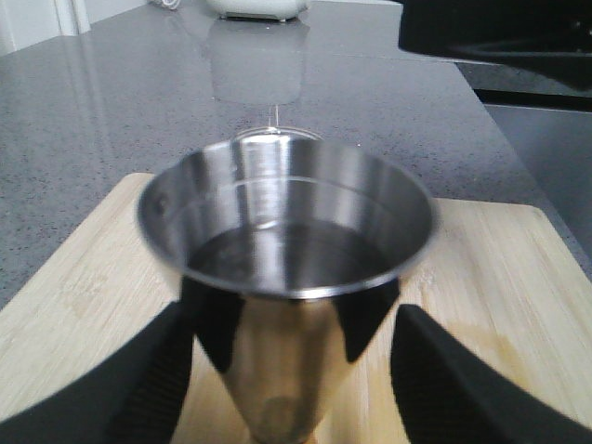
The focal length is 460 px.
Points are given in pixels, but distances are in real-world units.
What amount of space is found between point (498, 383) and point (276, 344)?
39 mm

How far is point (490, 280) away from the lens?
23.5 centimetres

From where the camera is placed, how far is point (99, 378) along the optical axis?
0.256 feet

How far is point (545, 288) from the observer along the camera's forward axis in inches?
9.10

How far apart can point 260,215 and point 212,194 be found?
0.02m

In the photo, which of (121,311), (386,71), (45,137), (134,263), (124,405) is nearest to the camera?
(124,405)

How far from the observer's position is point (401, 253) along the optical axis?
0.12 meters

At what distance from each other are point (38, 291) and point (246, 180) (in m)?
0.14

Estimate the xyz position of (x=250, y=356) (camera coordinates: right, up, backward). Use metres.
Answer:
(-0.009, -0.027, -0.093)

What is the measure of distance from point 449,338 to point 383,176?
45 mm

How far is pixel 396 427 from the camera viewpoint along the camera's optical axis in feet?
0.54

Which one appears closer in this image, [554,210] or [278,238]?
[278,238]

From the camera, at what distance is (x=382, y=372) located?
18.4cm

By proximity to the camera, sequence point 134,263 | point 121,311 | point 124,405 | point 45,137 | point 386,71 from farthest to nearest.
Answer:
point 386,71 → point 45,137 → point 134,263 → point 121,311 → point 124,405

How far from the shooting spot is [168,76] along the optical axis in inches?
22.56

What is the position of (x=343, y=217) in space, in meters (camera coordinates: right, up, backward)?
(0.014, 0.001, -0.133)

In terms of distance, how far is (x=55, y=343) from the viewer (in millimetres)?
190

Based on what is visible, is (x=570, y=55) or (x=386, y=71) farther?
(x=386, y=71)

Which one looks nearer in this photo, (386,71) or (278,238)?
(278,238)

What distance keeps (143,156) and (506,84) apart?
58.9cm

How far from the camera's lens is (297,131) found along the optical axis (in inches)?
17.31

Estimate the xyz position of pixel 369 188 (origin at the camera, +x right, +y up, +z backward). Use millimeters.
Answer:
(20, 9, -126)

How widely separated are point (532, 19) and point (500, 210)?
6.33 inches
